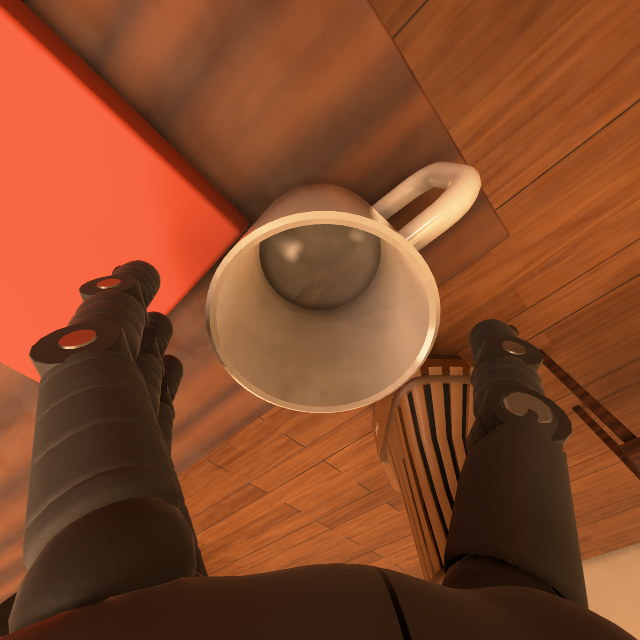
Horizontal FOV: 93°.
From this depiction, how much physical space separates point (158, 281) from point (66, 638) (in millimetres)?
110

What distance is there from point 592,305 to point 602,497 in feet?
4.448

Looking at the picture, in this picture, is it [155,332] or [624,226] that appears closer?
[155,332]

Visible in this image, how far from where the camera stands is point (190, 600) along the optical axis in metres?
0.031

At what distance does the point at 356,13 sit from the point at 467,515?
201 millimetres

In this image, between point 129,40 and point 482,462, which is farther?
point 129,40

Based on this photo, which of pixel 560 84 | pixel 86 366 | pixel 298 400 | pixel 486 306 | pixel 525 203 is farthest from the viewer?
pixel 486 306

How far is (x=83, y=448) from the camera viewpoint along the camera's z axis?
0.045 metres

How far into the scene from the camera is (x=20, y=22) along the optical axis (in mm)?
123

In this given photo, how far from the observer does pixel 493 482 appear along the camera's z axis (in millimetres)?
67

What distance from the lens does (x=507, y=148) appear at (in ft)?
2.686

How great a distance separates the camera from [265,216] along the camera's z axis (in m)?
0.119

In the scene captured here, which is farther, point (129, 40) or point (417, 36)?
point (417, 36)

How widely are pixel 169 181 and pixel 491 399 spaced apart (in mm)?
168

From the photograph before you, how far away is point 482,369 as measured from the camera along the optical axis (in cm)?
10.8

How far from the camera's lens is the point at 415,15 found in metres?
0.683

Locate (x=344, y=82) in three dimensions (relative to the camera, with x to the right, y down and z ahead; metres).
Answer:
(0.013, -0.121, 0.155)

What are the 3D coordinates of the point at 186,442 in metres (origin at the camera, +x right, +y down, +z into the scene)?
(-0.129, 0.119, 0.293)

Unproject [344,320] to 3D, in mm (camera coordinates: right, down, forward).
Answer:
(16, 0, 197)

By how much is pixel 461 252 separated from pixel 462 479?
0.533ft

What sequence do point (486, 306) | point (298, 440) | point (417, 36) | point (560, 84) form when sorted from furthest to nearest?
point (298, 440), point (486, 306), point (560, 84), point (417, 36)

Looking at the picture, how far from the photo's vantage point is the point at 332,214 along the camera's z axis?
95 millimetres

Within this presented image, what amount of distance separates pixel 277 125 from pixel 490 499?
18.4 cm
